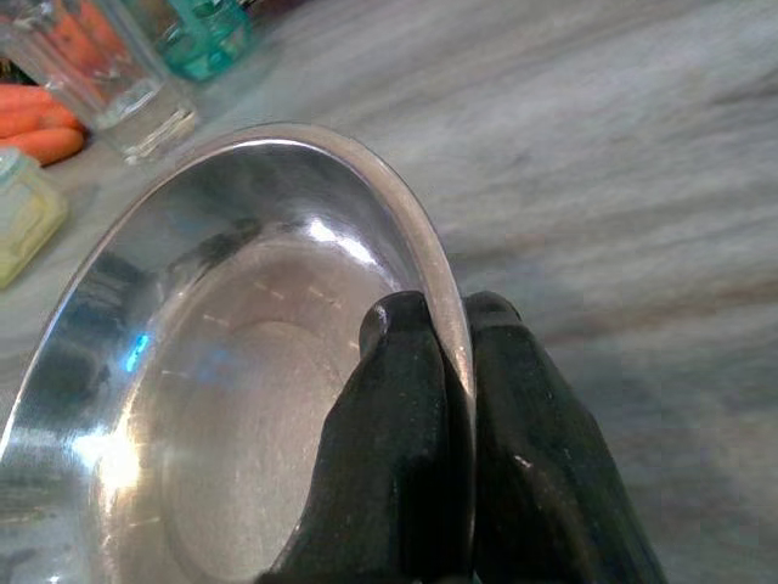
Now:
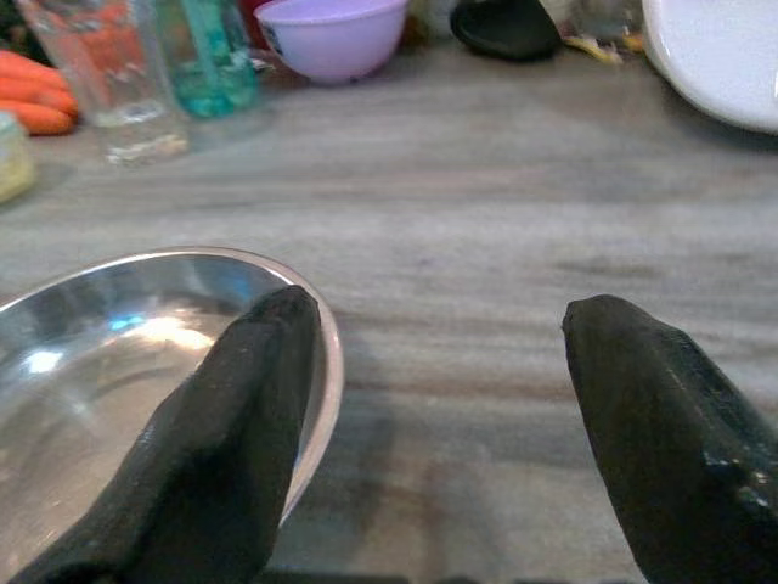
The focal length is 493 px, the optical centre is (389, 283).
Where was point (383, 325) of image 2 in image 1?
[497, 258]
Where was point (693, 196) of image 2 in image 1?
out of view
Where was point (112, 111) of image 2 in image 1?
[109, 108]
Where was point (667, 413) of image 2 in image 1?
on the gripper
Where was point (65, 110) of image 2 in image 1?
[71, 125]
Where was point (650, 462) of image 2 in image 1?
on the gripper
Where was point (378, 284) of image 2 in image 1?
[471, 206]
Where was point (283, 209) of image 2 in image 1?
hidden
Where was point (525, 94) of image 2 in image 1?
out of view
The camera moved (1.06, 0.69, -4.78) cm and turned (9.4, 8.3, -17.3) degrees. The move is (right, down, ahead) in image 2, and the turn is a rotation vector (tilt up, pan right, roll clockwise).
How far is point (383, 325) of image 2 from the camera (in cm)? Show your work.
Match in image 1: (497, 258)
Lens distortion: small
With the camera's turn undone = (497, 258) rotated by (-9.4, -8.3, 17.3) degrees = (416, 360)
Disparity in y = 360 - 325 = 35 px
Pixels from centre = 360 - 283 = 77 px
Depth = (focal length × move down - pixels from centre × move ahead) / disparity = (493 × 0.69 - 77 × (-4.78)) / 35 = (340.17 - (-368.06)) / 35 = 708.23 / 35 = 20.2 cm
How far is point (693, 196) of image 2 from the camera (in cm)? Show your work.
Match in image 1: out of view, so can't triangulate
Depth by eye ≈ 25.1 cm
